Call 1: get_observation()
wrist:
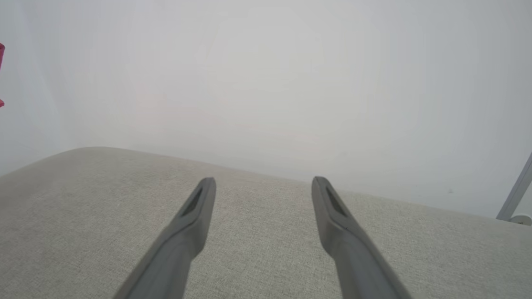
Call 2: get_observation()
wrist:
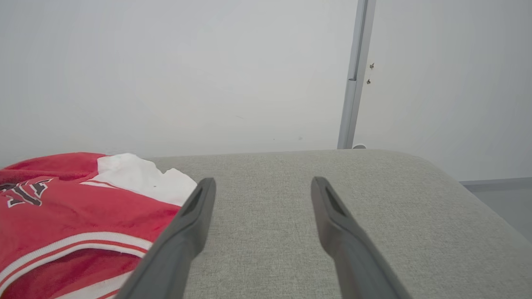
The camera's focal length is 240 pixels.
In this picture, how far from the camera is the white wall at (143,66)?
50.1 centimetres.
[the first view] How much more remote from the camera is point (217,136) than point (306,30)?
15.9 centimetres.
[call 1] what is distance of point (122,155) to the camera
51.1 centimetres.
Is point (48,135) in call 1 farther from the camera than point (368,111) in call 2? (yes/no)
Yes.
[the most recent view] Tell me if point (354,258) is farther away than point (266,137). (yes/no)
No.
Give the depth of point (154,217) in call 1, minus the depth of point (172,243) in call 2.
24.7 centimetres.
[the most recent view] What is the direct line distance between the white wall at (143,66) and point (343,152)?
46.0 centimetres.
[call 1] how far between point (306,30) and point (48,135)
94.0 centimetres.
